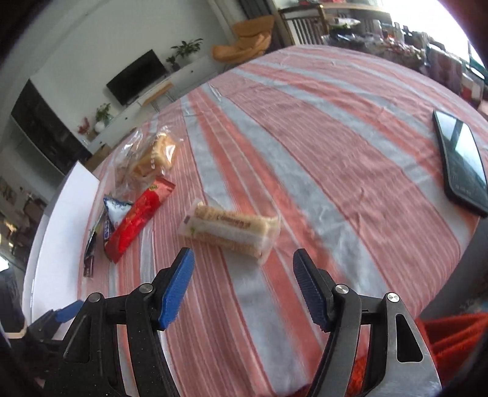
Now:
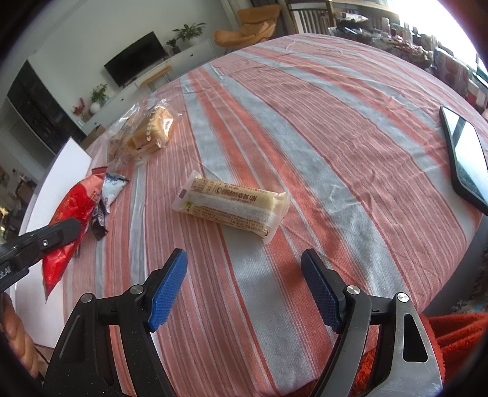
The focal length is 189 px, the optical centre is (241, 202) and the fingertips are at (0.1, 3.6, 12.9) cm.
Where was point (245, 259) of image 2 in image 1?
[244, 278]
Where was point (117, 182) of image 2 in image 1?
[126, 207]
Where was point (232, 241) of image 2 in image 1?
[232, 262]
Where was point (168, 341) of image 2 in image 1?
[177, 348]
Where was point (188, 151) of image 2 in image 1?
[191, 177]
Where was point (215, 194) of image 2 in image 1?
[215, 220]
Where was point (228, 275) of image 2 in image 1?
[229, 292]
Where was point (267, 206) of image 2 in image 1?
[260, 232]
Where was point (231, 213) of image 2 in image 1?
[229, 238]
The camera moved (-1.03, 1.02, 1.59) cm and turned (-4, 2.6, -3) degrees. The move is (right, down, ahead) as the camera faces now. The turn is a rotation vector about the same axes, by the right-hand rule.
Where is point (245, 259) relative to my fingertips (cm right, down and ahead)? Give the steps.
In image 1: (244, 278)
Lens distortion: small
Corrected for the turn = (244, 278) rotated by (4, -2.6, 3) degrees = (232, 263)
Disparity in x = 232 - 245 = -13 px
Pixels from centre = 232 - 241 = -9 px
Depth = (focal length × move right - pixels from centre × move ahead) / disparity = (189 × (-1.03) - (-9) × 1.59) / (-13) = (-194.67 - (-14.31)) / (-13) = -180.36 / (-13) = 13.9 cm
Right of the camera = (x - centre x) × depth / focal length = (245 - 241) × 13.9 / 189 = 0.3 cm
Down from the camera = (y - centre y) × depth / focal length = (259 - 202) × 13.9 / 189 = 4.2 cm
Offset = (right, down, depth) - fingertips = (0.3, 4.2, 13.9) - (0.1, 3.6, 12.9) = (0.2, 0.6, 1.0) cm
Between the fingers? maybe
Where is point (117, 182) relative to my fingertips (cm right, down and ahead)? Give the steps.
In image 1: (126, 207)
Lens distortion: too large to triangulate
Depth by eye ≈ 22.9 cm
Right of the camera ≈ -17.8 cm
Down from the camera ≈ -2.9 cm
Offset = (right, down, depth) - fingertips = (-17.8, -2.9, 22.9) - (0.1, 3.6, 12.9) = (-17.9, -6.5, 10.0) cm
Between the fingers? no
